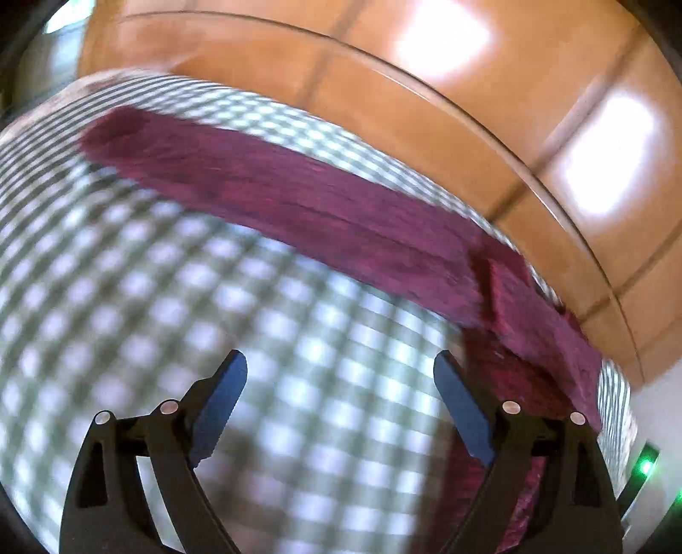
estimated depth of the spot at pixel (376,82): 287 mm
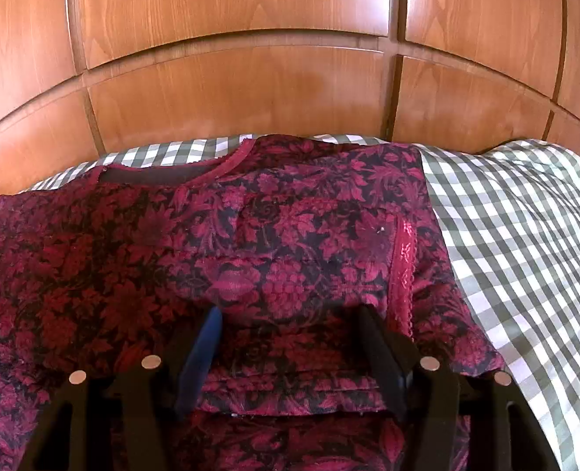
estimated depth of the spot at pixel (303,361): 102 mm
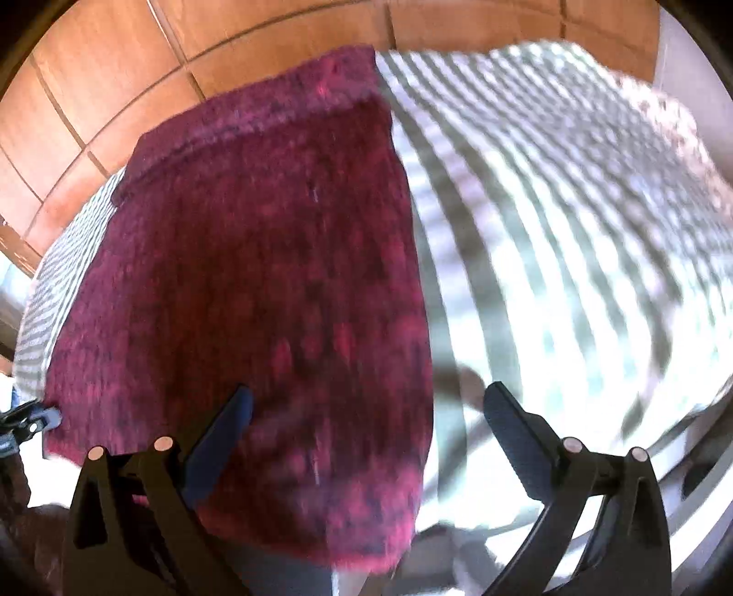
estimated depth of the spot at pixel (430,204): 167 mm
